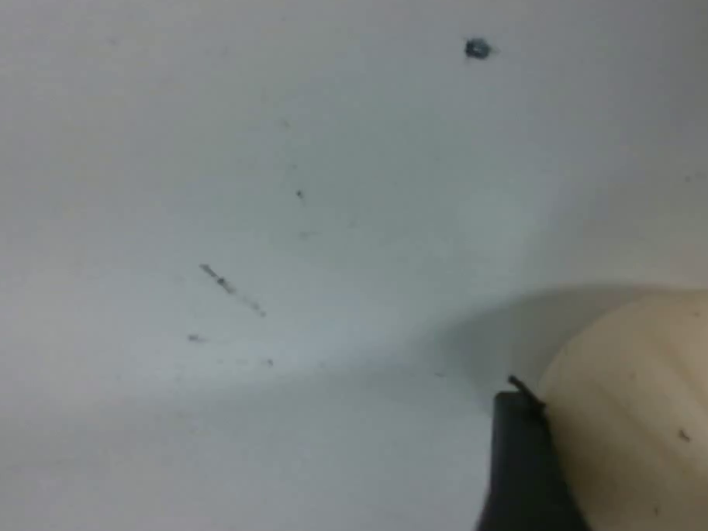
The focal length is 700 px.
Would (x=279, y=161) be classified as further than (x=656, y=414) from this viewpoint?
Yes

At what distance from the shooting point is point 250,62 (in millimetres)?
120

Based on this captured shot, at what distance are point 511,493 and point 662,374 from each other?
32 mm

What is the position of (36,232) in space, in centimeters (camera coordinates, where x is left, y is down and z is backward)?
(5.7, -0.6, -13.2)

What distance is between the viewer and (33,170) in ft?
0.422

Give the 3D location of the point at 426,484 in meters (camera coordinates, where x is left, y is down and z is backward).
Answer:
(-0.015, 0.045, -0.142)

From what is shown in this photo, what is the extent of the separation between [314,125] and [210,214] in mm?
25

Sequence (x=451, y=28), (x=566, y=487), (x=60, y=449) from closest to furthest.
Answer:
1. (x=566, y=487)
2. (x=451, y=28)
3. (x=60, y=449)

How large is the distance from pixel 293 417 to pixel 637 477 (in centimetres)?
6.7

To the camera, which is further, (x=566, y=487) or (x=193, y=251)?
(x=193, y=251)

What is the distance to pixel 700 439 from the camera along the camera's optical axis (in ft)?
0.314

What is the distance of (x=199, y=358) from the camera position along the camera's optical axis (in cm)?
13.7

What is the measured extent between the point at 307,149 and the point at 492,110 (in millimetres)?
33

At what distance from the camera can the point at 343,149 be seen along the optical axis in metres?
0.123

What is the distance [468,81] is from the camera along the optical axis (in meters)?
0.118

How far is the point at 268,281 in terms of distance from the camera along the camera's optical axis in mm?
131

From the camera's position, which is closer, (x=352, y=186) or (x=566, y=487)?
(x=566, y=487)

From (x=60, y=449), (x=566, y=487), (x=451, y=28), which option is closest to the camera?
(x=566, y=487)

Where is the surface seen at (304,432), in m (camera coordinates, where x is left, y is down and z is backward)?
(0.010, 0.033, -0.141)

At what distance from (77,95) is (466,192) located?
0.226 feet

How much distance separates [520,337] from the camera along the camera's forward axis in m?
0.131

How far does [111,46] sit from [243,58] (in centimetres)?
2.2

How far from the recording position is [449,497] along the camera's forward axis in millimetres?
143
